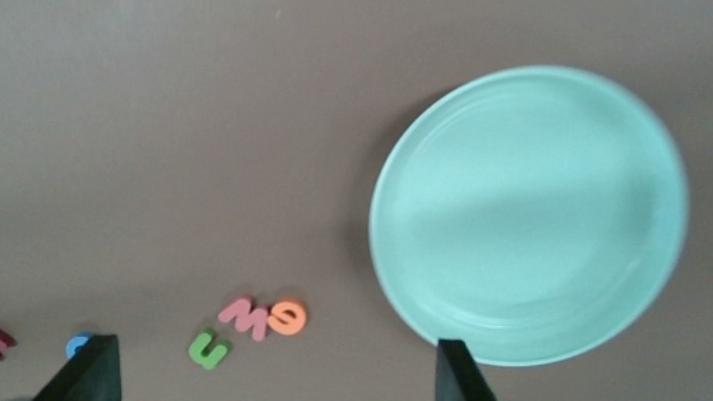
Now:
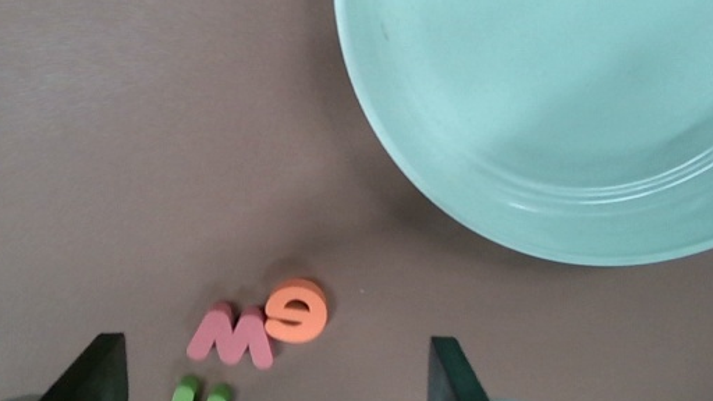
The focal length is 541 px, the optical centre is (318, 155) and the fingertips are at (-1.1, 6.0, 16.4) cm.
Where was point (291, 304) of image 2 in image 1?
[286, 311]
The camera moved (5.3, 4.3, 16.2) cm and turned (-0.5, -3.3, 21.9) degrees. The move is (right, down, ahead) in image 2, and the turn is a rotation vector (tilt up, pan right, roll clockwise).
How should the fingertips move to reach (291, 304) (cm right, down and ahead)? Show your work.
Match in image 1: (286, 311)
Lens distortion: small
Without the rotation = (286, 311) rotated by (0.5, 3.3, -21.9) degrees = (376, 301)
Parallax in x = 376 − 291 = 85 px
Pixels from centre = 376 − 318 = 58 px
Depth = (focal length × move right − pixels from centre × move ahead) / parallax = (541 × 5.3 − 58 × 16.2) / 85 = (2867.3 − 939.6) / 85 = 1927.7 / 85 = 22.7 cm
Right of the camera = (x − centre x) × depth / focal length = (291 − 318) × 22.7 / 541 = -1.1 cm
Down from the camera = (y − centre y) × depth / focal length = (304 − 155) × 22.7 / 541 = 6.3 cm
Offset = (right, down, depth) − fingertips = (-1.1, 6.3, 22.7) − (-1.1, 6.0, 16.4) = (0.0, 0.3, 6.3) cm
If I closed now, would that point be between the fingertips? no
